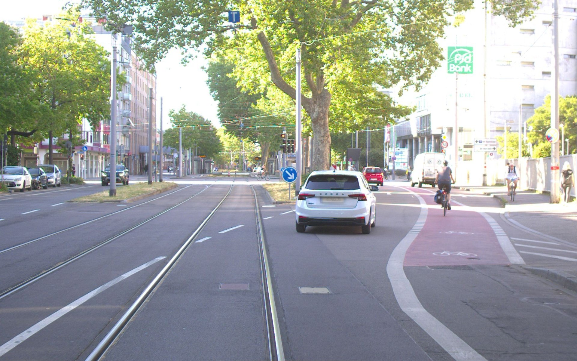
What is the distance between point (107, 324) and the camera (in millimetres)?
9975

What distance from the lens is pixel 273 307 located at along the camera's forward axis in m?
11.4

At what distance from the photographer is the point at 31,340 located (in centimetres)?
898

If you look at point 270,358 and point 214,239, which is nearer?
point 270,358

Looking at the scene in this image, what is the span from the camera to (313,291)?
12.6 metres

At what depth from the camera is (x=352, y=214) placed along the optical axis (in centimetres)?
2258

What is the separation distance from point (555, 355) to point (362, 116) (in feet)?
176

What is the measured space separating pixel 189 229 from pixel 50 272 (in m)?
9.76

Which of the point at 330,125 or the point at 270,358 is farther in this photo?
the point at 330,125

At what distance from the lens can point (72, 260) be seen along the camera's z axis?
16.4 m

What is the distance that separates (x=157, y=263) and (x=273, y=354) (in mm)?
7750

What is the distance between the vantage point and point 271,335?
955cm

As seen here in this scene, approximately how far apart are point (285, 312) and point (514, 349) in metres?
2.82

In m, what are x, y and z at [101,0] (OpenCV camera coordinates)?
(-9.67, -9.11, 53.75)

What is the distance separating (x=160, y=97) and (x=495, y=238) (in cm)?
4729

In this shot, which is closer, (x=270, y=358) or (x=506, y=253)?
(x=270, y=358)

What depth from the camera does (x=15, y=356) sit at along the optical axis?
8.23 metres

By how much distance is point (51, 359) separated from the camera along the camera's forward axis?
26.8ft

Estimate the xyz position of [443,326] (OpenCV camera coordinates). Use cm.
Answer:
(153, 145, 1005)

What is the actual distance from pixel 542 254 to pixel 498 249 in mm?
1124

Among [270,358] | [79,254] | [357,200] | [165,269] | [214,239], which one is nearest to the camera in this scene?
[270,358]

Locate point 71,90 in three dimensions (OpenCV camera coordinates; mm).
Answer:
(-15716, -6259, 75272)

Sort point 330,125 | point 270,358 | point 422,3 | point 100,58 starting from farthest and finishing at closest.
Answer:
point 100,58 → point 330,125 → point 422,3 → point 270,358
